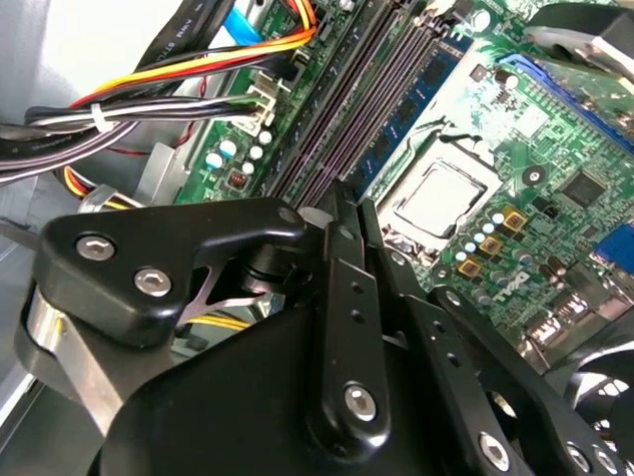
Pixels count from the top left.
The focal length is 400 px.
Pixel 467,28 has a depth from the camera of 17 centimetres.
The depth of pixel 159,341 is 7 centimetres.
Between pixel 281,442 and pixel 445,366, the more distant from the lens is pixel 445,366.
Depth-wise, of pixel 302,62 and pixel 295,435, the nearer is pixel 295,435.
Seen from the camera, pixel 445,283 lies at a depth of 25 centimetres.
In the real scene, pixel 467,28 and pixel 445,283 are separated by 14 centimetres, point to point.
